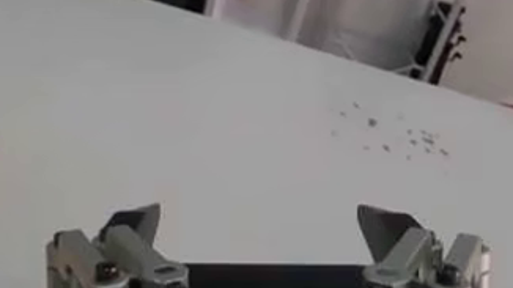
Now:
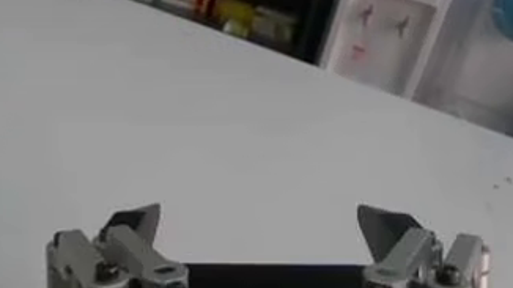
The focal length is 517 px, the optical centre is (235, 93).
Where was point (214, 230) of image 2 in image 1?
[42, 190]
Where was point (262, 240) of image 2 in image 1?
[94, 193]
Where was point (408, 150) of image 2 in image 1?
[264, 86]
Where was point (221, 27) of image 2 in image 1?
out of view
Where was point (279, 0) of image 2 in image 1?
out of view
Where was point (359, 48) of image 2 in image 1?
out of view
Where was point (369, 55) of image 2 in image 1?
out of view
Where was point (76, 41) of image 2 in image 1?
out of view
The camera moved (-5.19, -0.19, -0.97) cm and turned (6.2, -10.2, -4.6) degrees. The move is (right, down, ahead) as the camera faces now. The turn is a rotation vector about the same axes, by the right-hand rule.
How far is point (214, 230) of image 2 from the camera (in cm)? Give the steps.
In image 1: (42, 190)
Lens distortion: small
With the camera's turn undone = (42, 190) rotated by (-6.2, 10.2, 4.6) degrees = (129, 231)
Parallax in x = 129 − 214 = -85 px
Pixels from centre = 129 − 235 = -106 px
Depth = (focal length × move right − pixels from centre × move ahead) ÷ parallax = (517 × (-5.19) − (-106) × (-0.97)) ÷ (-85) = (-2683.23 − 102.82) ÷ (-85) = -2786.05 ÷ (-85) = 32.8 cm
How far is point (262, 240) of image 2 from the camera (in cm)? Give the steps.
In image 1: (94, 193)
Lens distortion: small
With the camera's turn undone = (94, 193) rotated by (-6.2, 10.2, 4.6) degrees = (177, 240)
Parallax in x = 177 − 262 = -85 px
Pixels from centre = 177 − 235 = -58 px
Depth = (focal length × move right − pixels from centre × move ahead) ÷ parallax = (517 × (-5.19) − (-58) × (-0.97)) ÷ (-85) = (-2683.23 − 56.26) ÷ (-85) = -2739.49 ÷ (-85) = 32.2 cm
